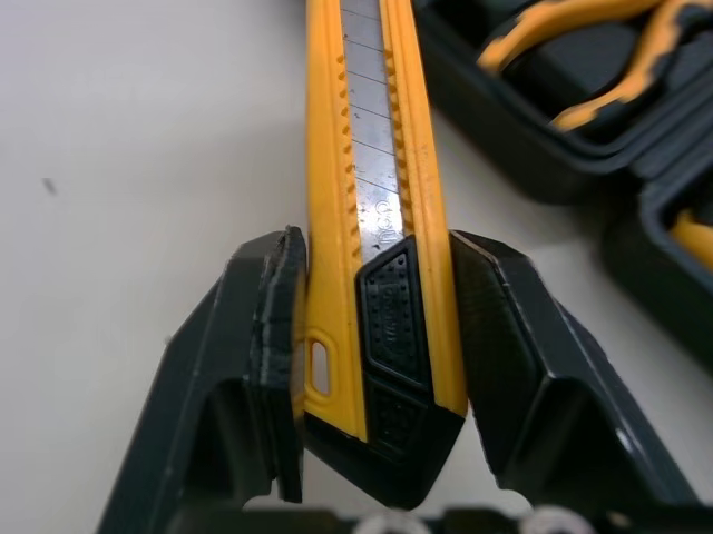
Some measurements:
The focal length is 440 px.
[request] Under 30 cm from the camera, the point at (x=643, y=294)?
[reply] yep
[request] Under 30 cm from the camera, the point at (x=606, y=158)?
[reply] yep
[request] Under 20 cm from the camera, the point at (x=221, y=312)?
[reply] yep
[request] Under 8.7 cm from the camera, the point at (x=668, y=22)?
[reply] nope
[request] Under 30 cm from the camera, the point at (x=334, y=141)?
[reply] yep
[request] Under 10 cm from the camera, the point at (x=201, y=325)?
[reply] yep
